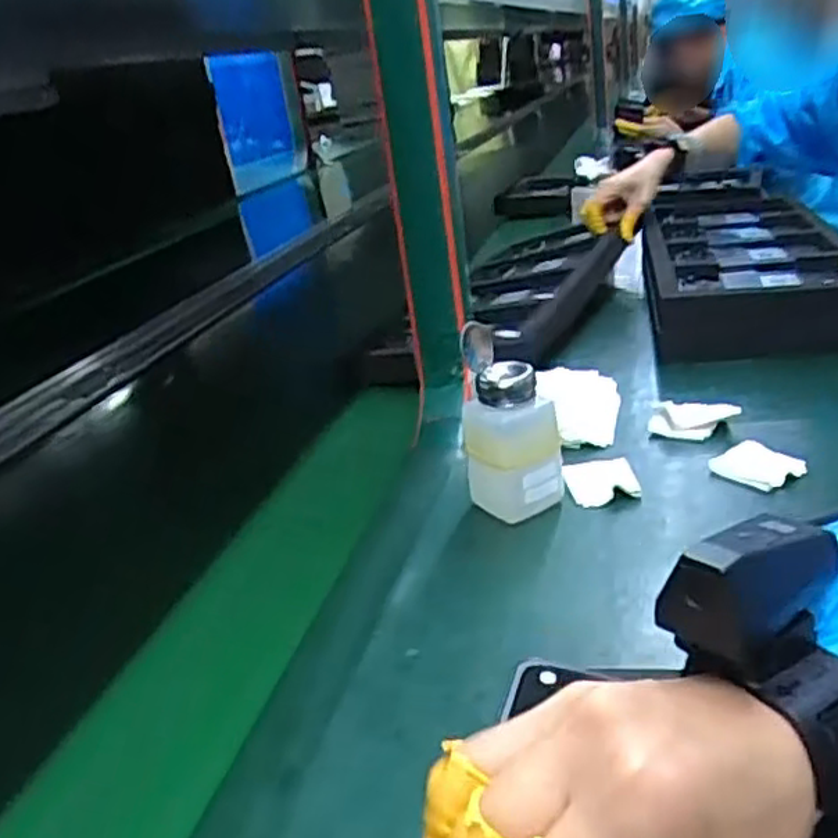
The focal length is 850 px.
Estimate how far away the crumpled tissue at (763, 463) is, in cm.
62.1
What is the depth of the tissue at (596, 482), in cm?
62.0
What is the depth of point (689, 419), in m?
0.682
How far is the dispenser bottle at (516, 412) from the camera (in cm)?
58.1
